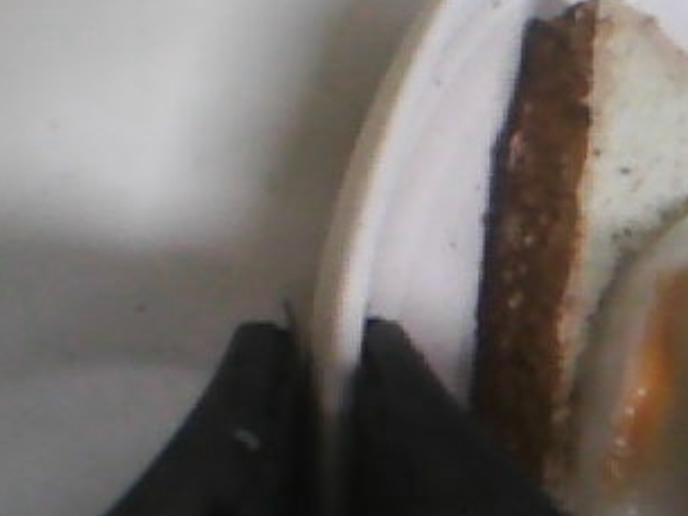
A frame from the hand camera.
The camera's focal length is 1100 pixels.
Input: Which of the point at column 380, row 242 and the point at column 362, row 499 is the camera farther from?
Output: The point at column 380, row 242, I'd say.
Input: Order the point at column 625, row 298 and the point at column 16, row 386 by distance to the camera: which is closest?
Output: The point at column 16, row 386 is nearer.
Input: Work out how far the point at column 571, row 82 is from the point at column 625, row 298.
Output: It comes to 31 mm.
Input: Is the point at column 535, row 59 less than 90 mm from the camera? True or false?
Output: False
Input: Need depth of the point at column 571, row 82 from the camera.
Output: Roughly 157 mm.
